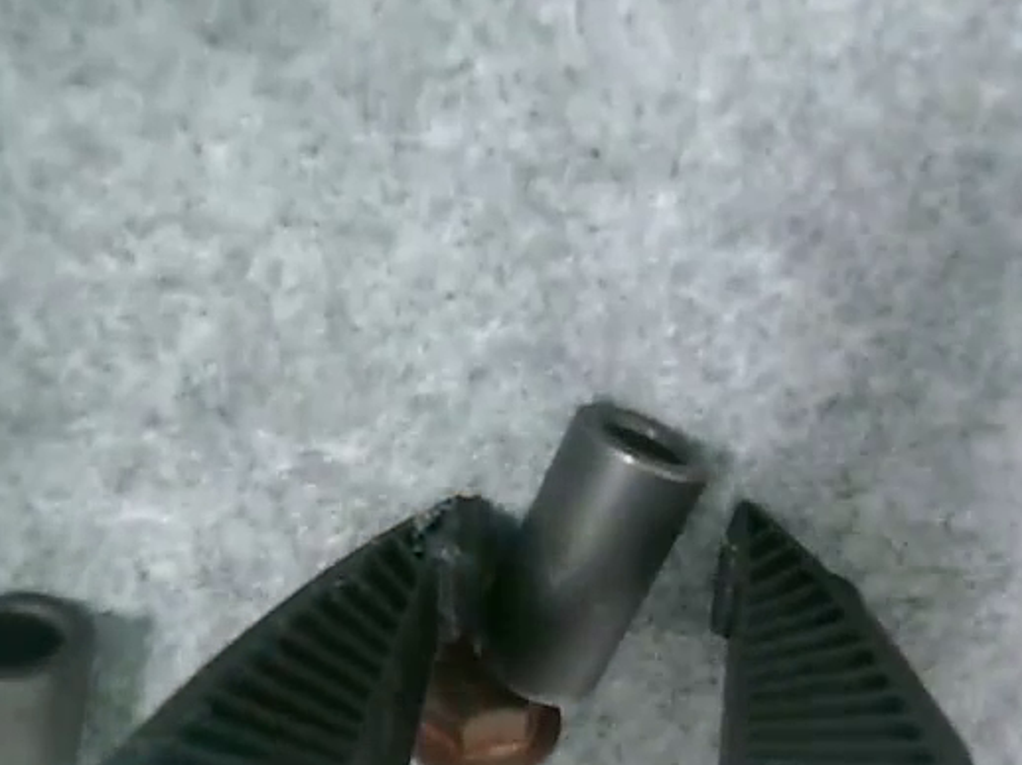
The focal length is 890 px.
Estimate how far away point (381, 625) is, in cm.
10.1
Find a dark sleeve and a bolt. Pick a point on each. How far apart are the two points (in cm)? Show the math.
Dark sleeve: at (592, 564), depth ≈ 10.5 cm
Bolt: at (484, 730), depth ≈ 11.1 cm
Gap across the image ≈ 2.6 cm
Depth gap = 11.1 − 10.5 = 0.6 cm
Total distance = √(gap across the image² + depth gap²) = √(2.6² + 0.6²) = 2.7 cm
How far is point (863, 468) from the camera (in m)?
0.121
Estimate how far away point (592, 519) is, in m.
0.104
